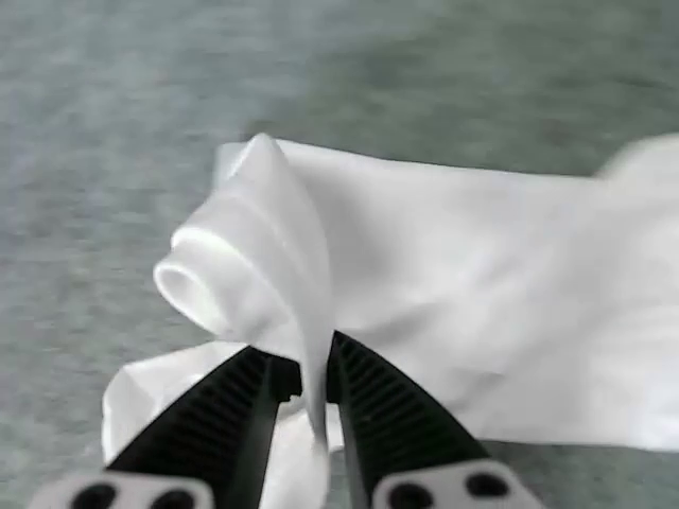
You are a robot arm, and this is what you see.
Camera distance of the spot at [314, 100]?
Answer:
Approximately 15.8 cm.
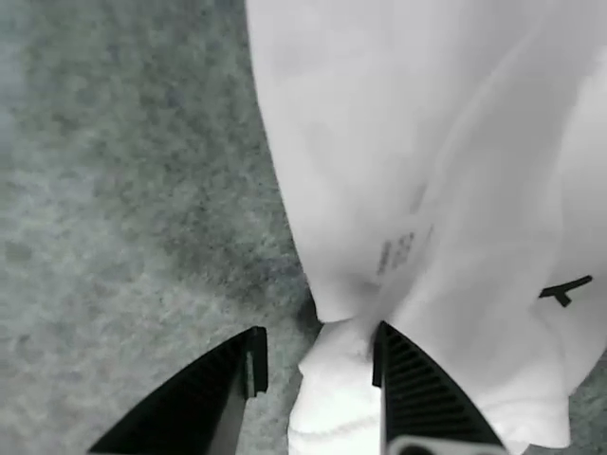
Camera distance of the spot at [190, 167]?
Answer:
Approximately 11.0 cm.
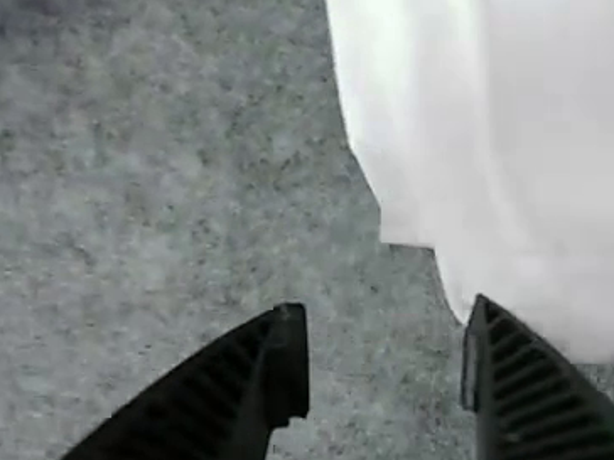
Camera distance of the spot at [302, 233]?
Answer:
Approximately 17.0 cm.
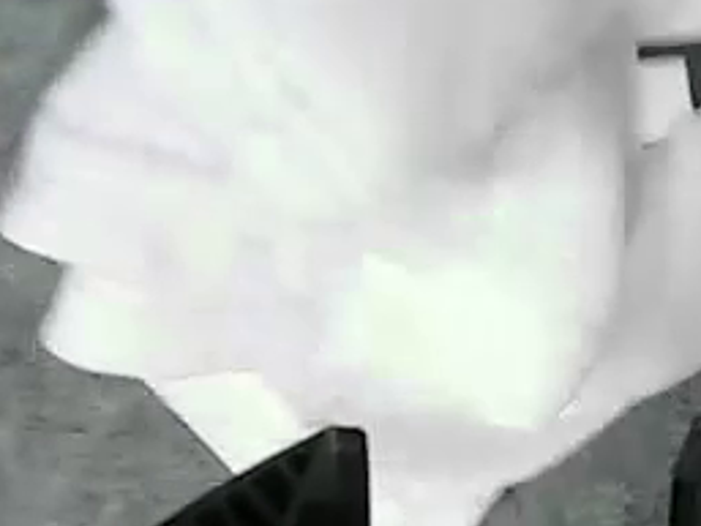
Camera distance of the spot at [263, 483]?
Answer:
Approximately 11.6 cm.
